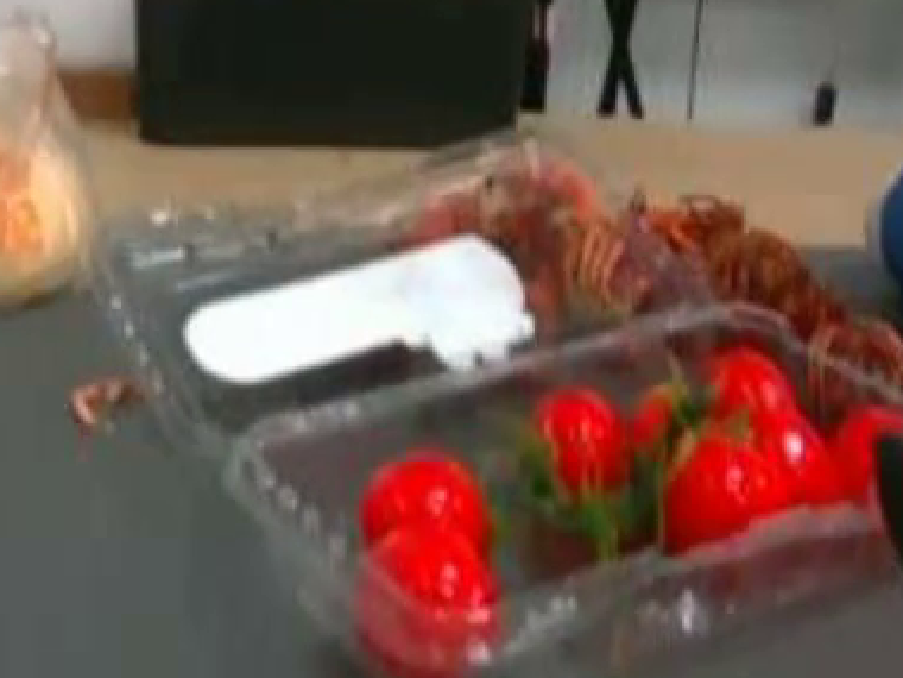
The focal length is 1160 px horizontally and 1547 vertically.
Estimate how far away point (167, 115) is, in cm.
68.1
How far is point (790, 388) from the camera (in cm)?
36.8
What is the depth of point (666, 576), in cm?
25.2
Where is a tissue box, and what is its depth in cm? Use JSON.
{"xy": [288, 55], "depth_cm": 67.4}
